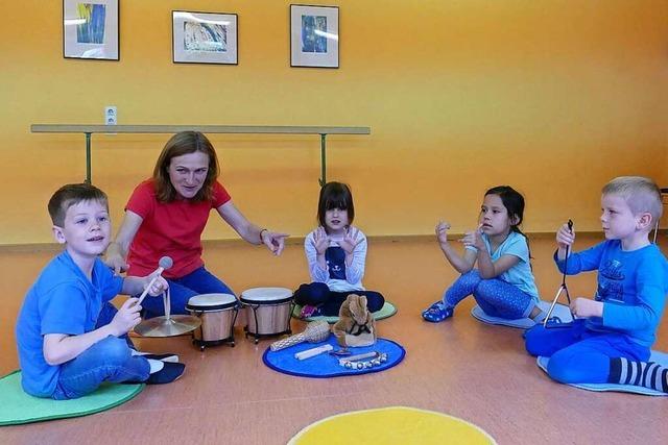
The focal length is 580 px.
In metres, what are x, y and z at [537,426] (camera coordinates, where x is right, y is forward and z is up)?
(0.54, 1.55, -0.55)

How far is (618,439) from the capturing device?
148cm

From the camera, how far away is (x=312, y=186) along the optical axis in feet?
16.5

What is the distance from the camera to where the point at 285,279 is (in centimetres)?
356

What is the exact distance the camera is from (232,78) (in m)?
4.81

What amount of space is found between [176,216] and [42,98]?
2.76 metres

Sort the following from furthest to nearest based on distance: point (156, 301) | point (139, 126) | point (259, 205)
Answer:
1. point (259, 205)
2. point (139, 126)
3. point (156, 301)

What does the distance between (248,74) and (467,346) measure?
131 inches

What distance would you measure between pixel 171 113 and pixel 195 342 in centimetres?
298

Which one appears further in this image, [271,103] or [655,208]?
[271,103]

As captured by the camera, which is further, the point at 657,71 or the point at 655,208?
the point at 657,71

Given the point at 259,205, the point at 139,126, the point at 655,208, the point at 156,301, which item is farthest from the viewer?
the point at 259,205

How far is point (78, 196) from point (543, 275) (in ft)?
9.32

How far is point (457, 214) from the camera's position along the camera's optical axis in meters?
5.27

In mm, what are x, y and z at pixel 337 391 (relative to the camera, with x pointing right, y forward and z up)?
(11, 1797, -524)

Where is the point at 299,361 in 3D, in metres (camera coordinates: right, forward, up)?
(-0.12, 2.05, -0.49)

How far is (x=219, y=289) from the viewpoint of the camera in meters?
2.59

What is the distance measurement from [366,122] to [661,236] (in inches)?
119

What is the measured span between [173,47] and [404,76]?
1954 mm

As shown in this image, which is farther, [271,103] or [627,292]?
[271,103]

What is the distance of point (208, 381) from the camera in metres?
1.89

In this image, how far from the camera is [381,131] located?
508 centimetres

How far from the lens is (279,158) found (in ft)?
16.3
